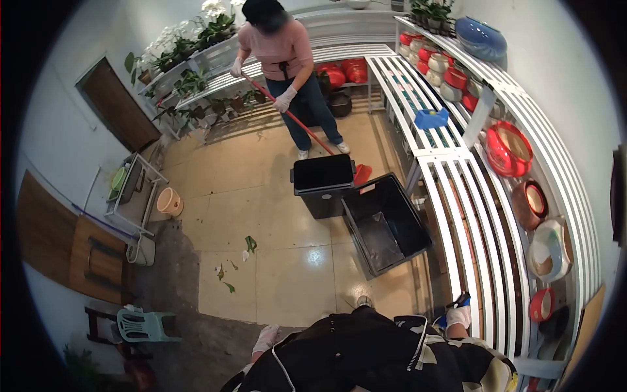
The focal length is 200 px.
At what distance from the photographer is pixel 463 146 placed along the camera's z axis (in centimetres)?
83.5

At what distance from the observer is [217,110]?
5.933 ft

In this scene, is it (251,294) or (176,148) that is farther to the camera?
(176,148)

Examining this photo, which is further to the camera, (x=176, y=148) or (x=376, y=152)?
(x=176, y=148)

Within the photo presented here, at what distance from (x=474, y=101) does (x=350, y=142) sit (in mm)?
1151

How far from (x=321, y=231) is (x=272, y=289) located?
1.855 ft

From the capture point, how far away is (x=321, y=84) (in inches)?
65.50

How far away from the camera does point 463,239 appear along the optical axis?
630 mm

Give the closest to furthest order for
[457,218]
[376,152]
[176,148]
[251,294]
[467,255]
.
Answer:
[467,255], [457,218], [251,294], [376,152], [176,148]

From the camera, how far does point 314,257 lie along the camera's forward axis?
1379 millimetres

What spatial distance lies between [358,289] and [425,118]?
1114 millimetres

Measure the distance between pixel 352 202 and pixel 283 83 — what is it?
37.70 inches

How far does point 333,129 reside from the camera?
5.438 feet

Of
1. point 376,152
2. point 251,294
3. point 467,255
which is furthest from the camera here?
point 376,152

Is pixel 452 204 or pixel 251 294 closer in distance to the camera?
pixel 452 204

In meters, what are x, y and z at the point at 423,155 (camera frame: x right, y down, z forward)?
(0.489, -0.192, 0.850)

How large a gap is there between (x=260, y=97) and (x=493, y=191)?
6.965 feet

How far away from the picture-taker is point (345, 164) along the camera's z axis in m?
1.103

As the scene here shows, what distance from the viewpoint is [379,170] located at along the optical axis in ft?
5.203

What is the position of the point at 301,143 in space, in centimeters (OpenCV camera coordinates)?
(-16.3, -45.0, 167.9)

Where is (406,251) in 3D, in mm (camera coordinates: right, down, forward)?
(583, 378, 1237)

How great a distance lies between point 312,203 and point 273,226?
0.484 meters

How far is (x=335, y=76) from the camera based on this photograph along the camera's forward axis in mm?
1736
